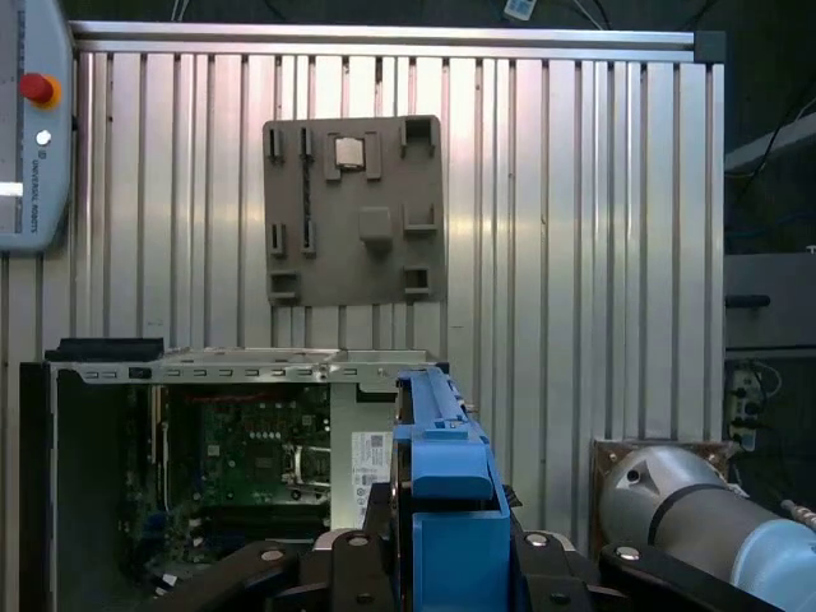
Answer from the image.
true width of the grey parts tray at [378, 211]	20.6 cm
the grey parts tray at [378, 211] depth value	45.3 cm
